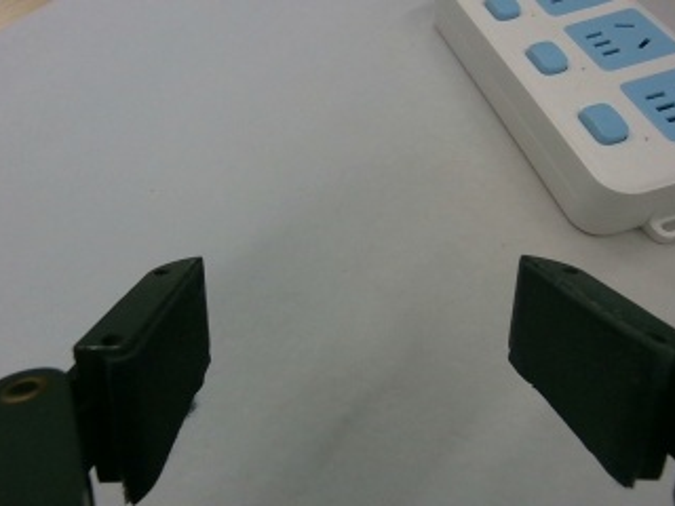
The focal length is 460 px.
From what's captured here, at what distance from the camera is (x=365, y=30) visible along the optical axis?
27.0 centimetres

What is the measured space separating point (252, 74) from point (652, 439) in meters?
0.250

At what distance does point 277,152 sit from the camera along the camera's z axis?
22.6 cm

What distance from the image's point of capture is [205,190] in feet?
0.717

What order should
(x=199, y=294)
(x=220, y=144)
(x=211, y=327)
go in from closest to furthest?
1. (x=199, y=294)
2. (x=211, y=327)
3. (x=220, y=144)

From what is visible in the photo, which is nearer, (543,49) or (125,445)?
(125,445)

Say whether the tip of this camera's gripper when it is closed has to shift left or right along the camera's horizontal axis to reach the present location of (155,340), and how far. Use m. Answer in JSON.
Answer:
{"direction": "left", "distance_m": 0.036}

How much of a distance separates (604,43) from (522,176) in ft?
0.219

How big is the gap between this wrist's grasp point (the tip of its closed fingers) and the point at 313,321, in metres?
0.068

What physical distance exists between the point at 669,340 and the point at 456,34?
0.213 metres

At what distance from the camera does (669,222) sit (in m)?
0.179

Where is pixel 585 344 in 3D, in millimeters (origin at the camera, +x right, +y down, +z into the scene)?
(42, 16, 78)

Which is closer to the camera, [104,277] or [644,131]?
[644,131]

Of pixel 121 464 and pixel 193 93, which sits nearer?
pixel 121 464

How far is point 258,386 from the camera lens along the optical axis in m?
0.166

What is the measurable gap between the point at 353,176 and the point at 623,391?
0.519 feet

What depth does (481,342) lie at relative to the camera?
0.546ft

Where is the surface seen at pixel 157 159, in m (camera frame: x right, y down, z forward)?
(-0.093, -0.048, 0.233)

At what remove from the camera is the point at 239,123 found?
24.0 centimetres

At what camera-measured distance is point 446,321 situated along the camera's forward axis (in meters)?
0.172

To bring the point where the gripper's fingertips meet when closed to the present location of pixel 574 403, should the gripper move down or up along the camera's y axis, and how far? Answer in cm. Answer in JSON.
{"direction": "down", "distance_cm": 1.9}

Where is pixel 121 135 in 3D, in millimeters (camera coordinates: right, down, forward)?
(-118, -64, 245)

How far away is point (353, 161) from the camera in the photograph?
8.60 inches

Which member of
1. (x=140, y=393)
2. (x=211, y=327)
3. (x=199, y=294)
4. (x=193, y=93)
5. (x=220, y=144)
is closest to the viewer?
(x=140, y=393)

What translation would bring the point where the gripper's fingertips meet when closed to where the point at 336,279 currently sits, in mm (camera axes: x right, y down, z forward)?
(-7, 3, 72)

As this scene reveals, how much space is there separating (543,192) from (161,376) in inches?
6.94
